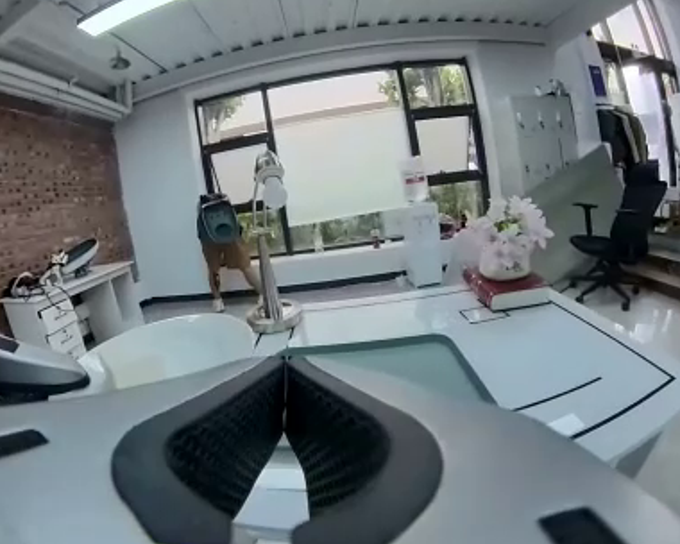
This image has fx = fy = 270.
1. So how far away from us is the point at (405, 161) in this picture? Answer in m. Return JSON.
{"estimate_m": 2.54}
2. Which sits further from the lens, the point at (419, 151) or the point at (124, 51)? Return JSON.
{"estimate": "point at (419, 151)"}
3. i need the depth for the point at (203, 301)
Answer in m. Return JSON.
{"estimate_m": 3.04}
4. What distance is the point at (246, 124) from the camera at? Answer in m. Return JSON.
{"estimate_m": 2.84}
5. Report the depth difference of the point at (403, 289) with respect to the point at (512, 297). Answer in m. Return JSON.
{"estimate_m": 2.24}
